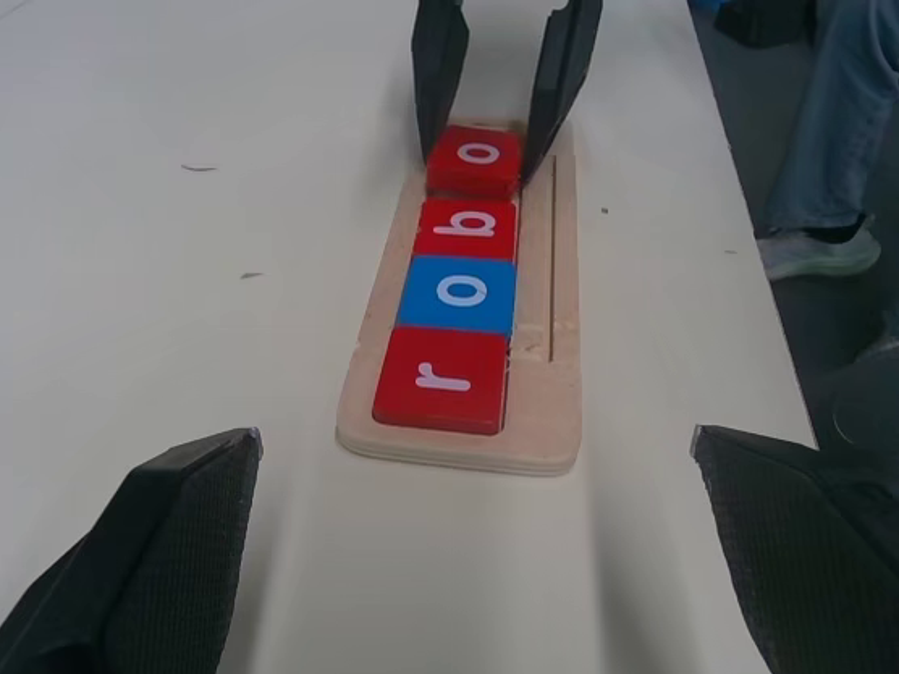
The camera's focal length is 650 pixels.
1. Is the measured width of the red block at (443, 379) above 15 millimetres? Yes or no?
yes
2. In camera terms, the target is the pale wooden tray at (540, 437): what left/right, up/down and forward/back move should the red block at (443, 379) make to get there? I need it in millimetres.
25 millimetres right, then 15 millimetres down, then 4 millimetres back
